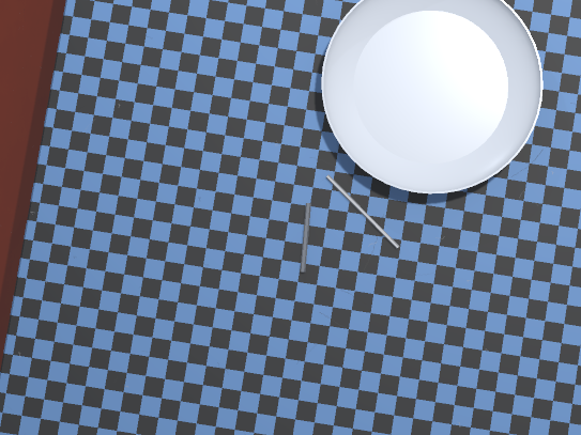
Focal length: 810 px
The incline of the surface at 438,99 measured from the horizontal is 0°.
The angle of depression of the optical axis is 84°.
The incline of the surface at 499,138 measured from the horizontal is 24°.
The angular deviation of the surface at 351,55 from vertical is 66°.
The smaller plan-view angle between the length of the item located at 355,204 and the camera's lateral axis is 45°.
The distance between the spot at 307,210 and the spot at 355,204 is 39mm.
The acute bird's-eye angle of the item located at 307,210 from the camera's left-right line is 85°.
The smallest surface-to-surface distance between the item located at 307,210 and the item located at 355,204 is 23mm.
